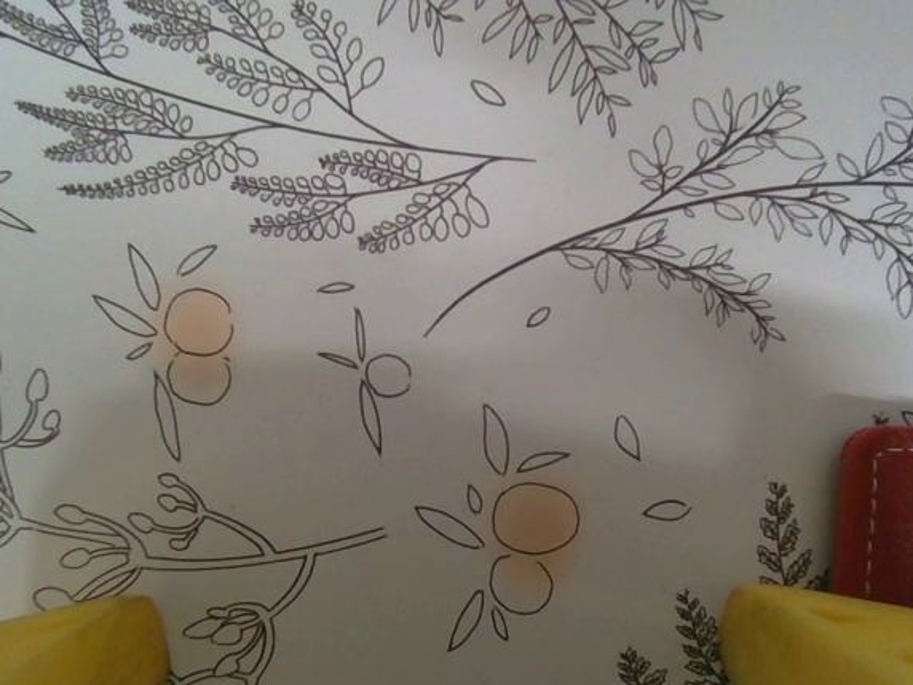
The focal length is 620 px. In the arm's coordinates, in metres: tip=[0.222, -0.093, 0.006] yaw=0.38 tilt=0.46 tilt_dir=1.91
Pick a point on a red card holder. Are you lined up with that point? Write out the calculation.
Red card holder: at (899, 470)
Where the gripper would land: (464, 611)
Error right in the picture ~ 0.060 m
Error up in the picture ~ 0.021 m
Picture right, in the arm's axes = (cos(yaw), sin(yaw)) = (cos(0.38), sin(0.38)) = (0.929, 0.371)
Picture up, in the arm's axes = (-sin(yaw), cos(yaw)) = (-0.371, 0.929)
Move = error right * picture right + error up * picture up = 0.060 * (0.929, 0.371) + 0.021 * (-0.371, 0.929) = (0.048, 0.042) m
Goal = tip + move = (0.222, -0.093) + (0.048, 0.042) = (0.270, -0.051) m
Distance to move = sqrt(0.048**2 + 0.042**2) = 0.064 m
Lined up (within 0.02 m)? 0.064 >= 0.02, so no
